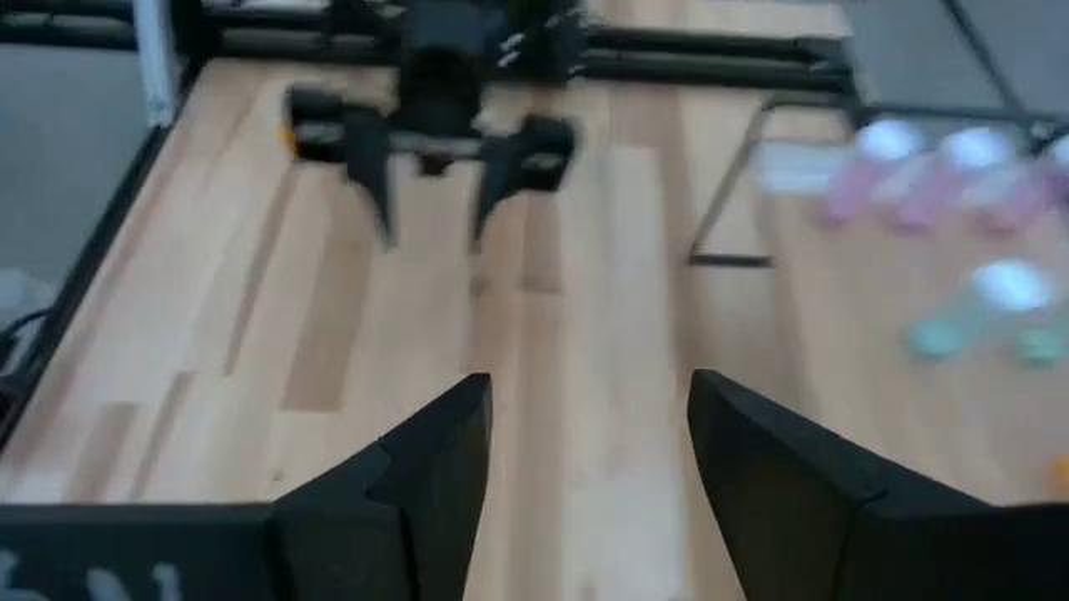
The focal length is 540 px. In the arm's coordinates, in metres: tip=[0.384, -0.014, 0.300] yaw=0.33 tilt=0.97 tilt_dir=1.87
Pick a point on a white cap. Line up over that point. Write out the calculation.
White cap: pixel (889, 139)
Spot straight below the gripper: (536, 590)
Offset right in the picture: about 0.182 m
Offset up in the picture: about 0.193 m
Picture right, in the arm's axes = (cos(yaw), sin(yaw)) = (cos(0.33), sin(0.33)) = (0.946, 0.324)
Picture up, in the arm's axes = (-sin(yaw), cos(yaw)) = (-0.324, 0.946)
Move = offset right * picture right + offset up * picture up = 0.182 * (0.946, 0.324) + 0.193 * (-0.324, 0.946) = (0.110, 0.242) m
Goal = tip + move = (0.384, -0.014) + (0.110, 0.242) = (0.494, 0.228) m
Length of the move = sqrt(0.110^2 + 0.242^2) = 0.266 m
Lined up before the move (within 0.02 m)? 0.266 >= 0.02, so no
